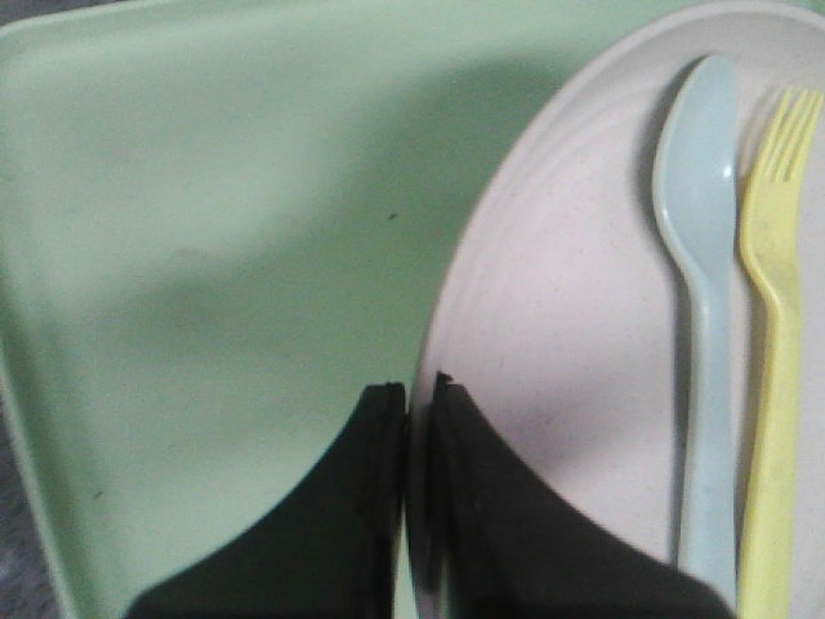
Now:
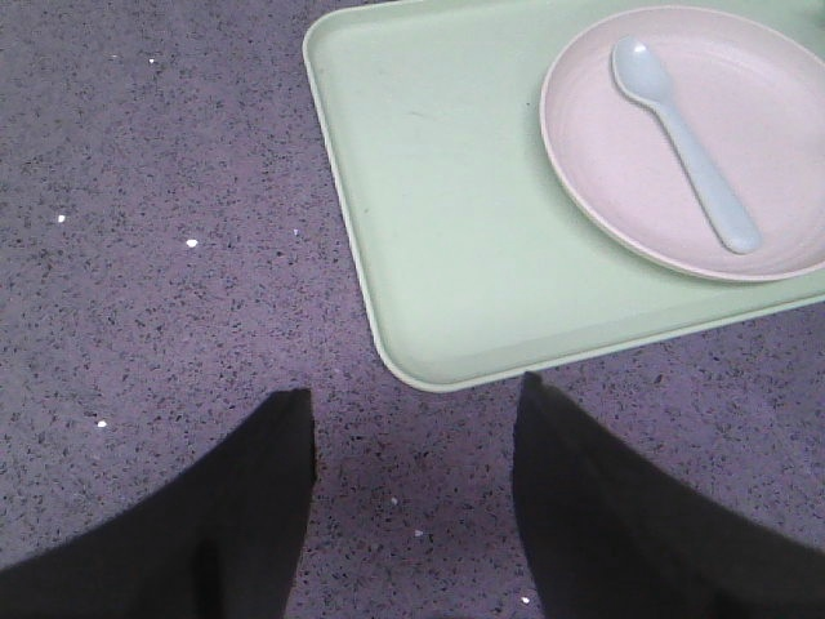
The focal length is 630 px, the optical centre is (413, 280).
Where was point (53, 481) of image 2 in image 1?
out of view
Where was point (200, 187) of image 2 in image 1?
out of view
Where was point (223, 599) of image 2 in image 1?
on the gripper
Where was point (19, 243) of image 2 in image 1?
out of view
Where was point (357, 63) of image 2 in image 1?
[63, 141]
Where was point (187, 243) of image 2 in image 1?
out of view
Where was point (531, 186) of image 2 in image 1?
hidden
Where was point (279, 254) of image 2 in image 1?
out of view
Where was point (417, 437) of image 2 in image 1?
out of view
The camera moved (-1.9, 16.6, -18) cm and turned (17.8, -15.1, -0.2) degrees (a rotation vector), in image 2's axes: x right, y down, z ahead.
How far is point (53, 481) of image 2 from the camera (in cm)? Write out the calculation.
Match in image 1: out of view, so can't triangulate
Depth ≈ 29.4 cm
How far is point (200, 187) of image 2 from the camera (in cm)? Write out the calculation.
Match in image 1: out of view, so can't triangulate
Depth ≈ 37.0 cm
